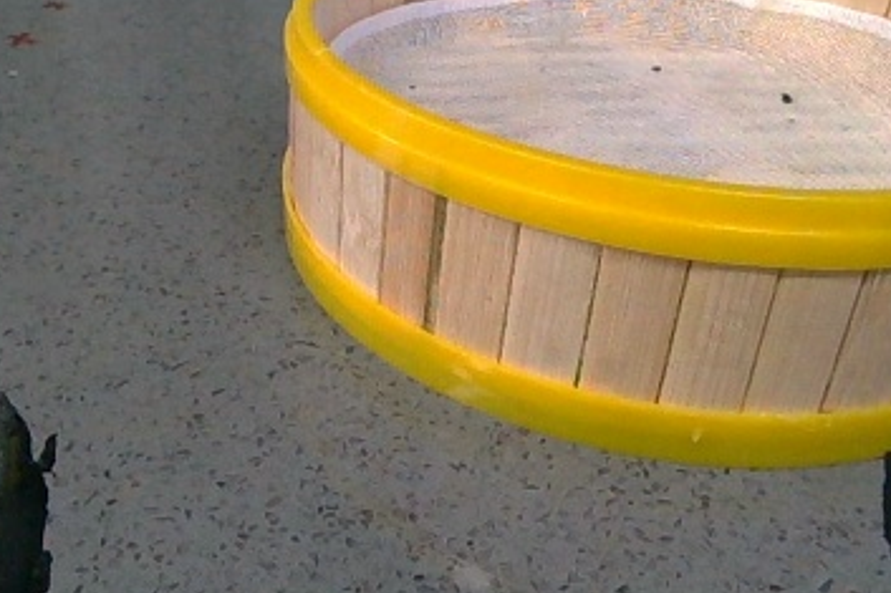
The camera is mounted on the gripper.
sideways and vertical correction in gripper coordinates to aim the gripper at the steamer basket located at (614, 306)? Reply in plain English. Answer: The sideways and vertical offset from the gripper's axis to the steamer basket located at (614, 306) is 42 mm right and 39 mm down.
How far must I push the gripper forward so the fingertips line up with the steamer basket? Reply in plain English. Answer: Counting only the direction the gripper points, the steamer basket is ahead of the jaw tips by 96 mm.
